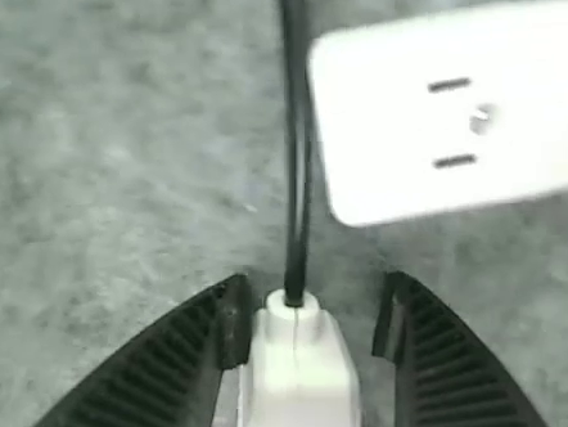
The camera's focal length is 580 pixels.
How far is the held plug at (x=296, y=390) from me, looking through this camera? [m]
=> 0.125
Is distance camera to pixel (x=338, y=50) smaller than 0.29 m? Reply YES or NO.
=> YES
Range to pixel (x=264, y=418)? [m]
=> 0.127
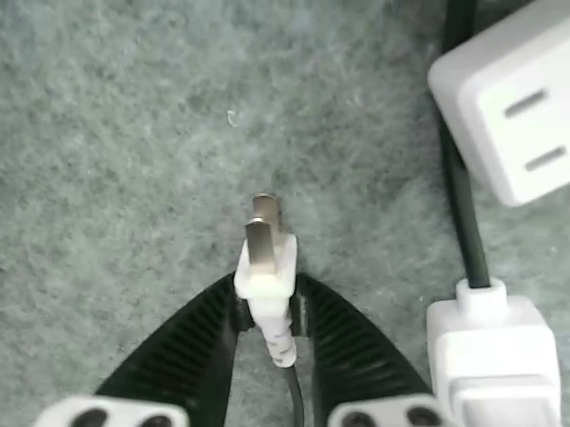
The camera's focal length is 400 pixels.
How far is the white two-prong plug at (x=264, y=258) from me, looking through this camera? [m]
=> 0.100
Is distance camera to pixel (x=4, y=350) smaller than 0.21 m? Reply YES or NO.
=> YES
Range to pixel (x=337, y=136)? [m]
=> 0.099
